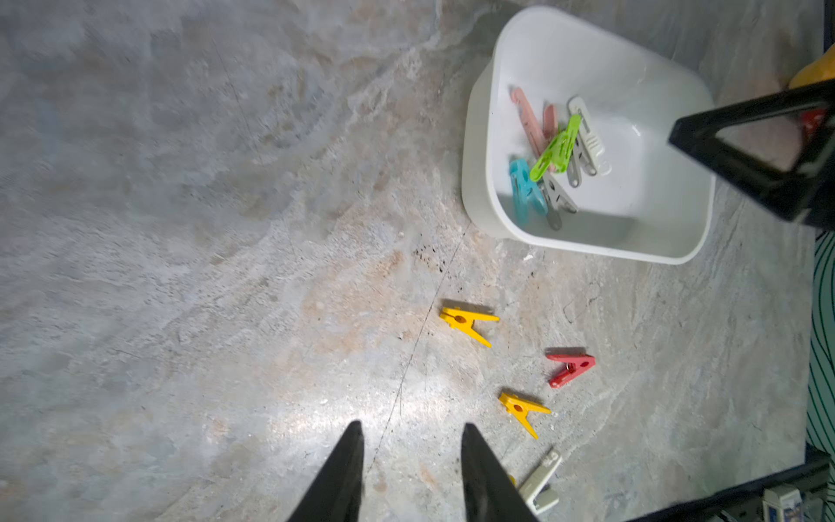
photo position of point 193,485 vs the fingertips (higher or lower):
lower
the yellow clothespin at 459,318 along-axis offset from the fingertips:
15.5 centimeters
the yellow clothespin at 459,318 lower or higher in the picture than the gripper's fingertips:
higher
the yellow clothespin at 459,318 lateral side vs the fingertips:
right
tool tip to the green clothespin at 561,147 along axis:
23.1 centimeters
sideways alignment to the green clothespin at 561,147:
14.1 centimeters right
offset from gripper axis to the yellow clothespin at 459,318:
4.3 centimeters right, then 7.1 centimeters down
